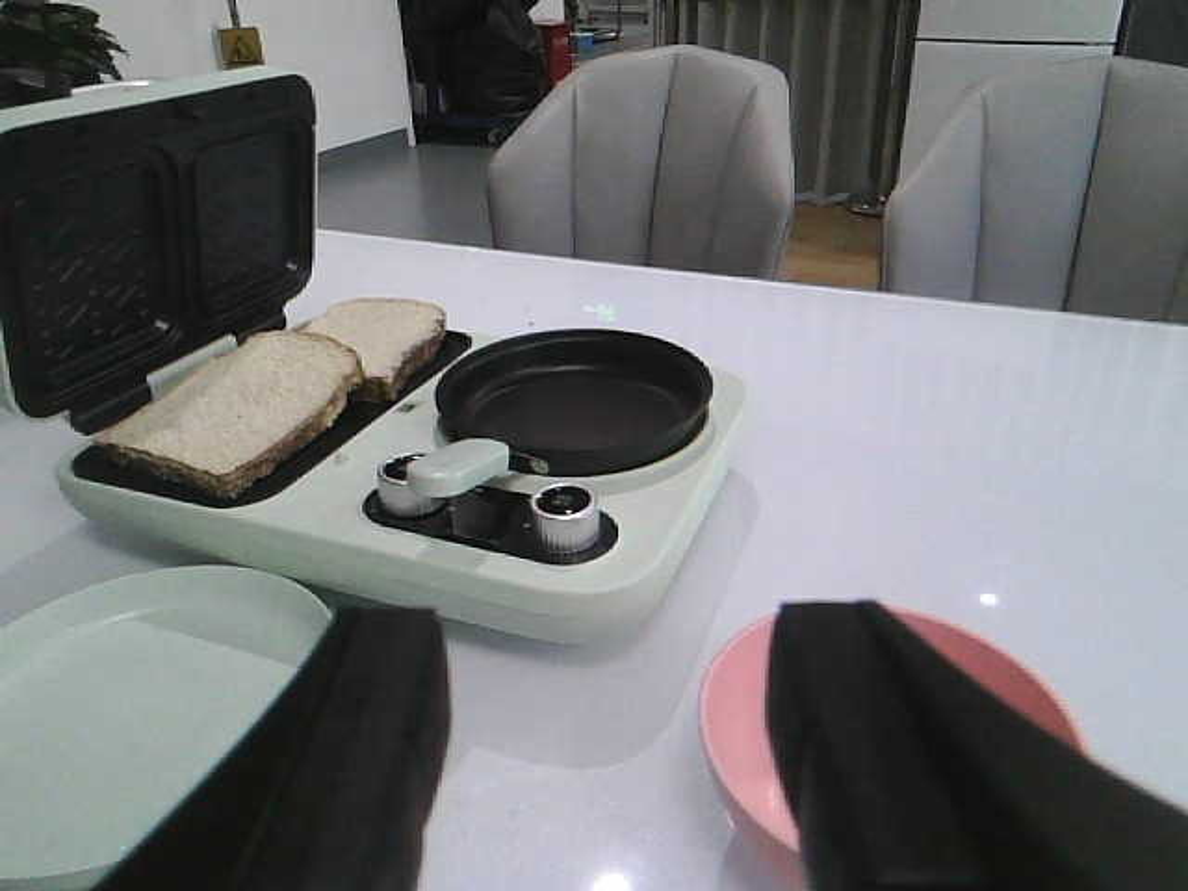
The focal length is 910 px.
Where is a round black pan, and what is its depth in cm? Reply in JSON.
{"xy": [587, 400], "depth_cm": 57.2}
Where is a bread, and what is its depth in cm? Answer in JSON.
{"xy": [253, 403], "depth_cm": 52.6}
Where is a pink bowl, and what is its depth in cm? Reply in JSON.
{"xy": [732, 687], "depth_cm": 35.8}
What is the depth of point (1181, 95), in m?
1.113
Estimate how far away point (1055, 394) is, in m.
0.683
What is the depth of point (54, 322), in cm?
49.9
